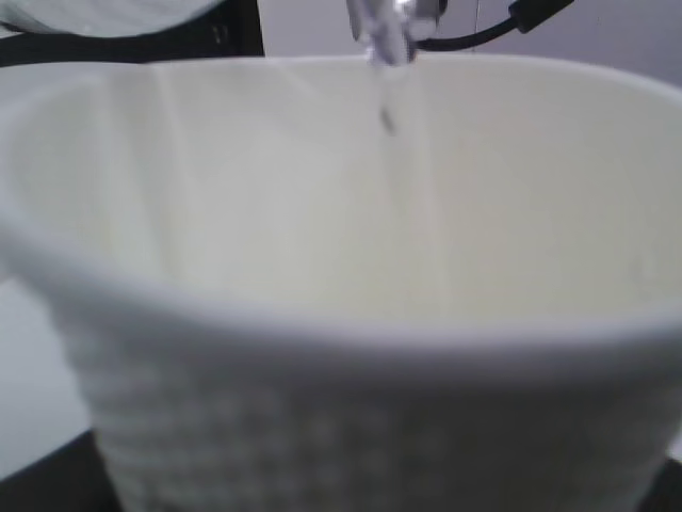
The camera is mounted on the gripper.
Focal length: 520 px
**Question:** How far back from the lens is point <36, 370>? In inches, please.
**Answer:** 15.0

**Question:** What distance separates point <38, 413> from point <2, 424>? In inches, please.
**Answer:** 0.8

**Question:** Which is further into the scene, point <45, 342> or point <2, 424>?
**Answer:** point <45, 342>

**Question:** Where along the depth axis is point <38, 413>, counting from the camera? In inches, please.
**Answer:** 13.6

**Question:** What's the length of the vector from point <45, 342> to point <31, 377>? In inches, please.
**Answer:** 1.5

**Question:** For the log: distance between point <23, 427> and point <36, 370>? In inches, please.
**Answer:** 2.2

